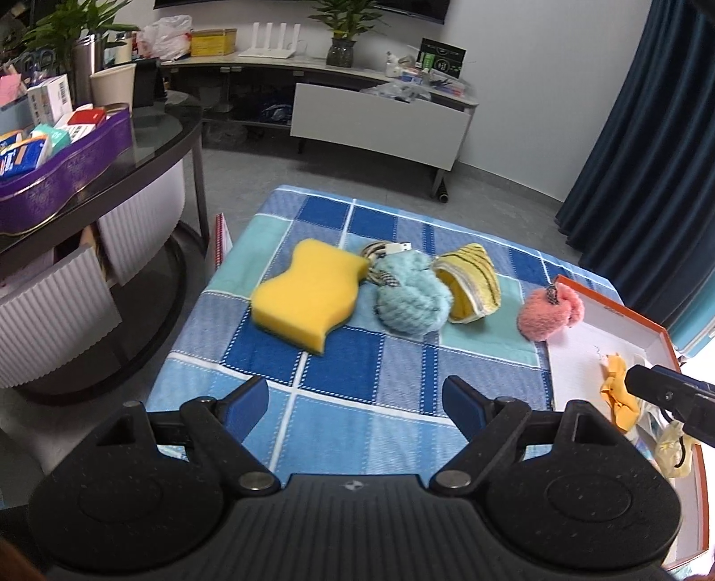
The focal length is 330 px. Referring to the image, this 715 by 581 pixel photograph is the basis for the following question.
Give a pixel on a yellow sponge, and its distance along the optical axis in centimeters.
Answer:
[309,300], 25.1 centimeters

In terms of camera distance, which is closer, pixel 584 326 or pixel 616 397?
pixel 616 397

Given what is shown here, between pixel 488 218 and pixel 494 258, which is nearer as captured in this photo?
pixel 494 258

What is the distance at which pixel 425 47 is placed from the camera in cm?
100.3

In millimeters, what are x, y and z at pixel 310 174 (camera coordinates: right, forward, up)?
(-175, 1186, 497)

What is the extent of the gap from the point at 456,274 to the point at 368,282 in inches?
3.31

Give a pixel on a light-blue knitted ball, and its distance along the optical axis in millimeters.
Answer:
[411, 300], 252 millimeters

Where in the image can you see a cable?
(384, 248)

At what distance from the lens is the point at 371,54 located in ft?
3.454

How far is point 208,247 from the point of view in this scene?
0.728 metres

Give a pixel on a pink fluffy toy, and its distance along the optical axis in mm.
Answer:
[550,313], 276 mm

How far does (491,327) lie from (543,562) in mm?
291

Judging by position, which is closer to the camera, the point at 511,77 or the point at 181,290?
the point at 181,290

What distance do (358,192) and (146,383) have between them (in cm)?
92.0

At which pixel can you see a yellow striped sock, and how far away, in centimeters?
[472, 286], 26.1 centimeters

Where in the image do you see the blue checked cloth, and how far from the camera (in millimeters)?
(358,402), 231 millimeters

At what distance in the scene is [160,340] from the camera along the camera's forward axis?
1.971ft

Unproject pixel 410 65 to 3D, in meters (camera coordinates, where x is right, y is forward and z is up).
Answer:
(0.211, 1.053, 0.946)

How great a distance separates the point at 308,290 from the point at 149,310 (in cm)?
57.8

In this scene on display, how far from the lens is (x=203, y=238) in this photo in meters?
0.721

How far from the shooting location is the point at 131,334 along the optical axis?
23.27 inches

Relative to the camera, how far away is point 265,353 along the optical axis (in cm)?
24.3

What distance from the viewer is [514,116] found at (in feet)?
3.926
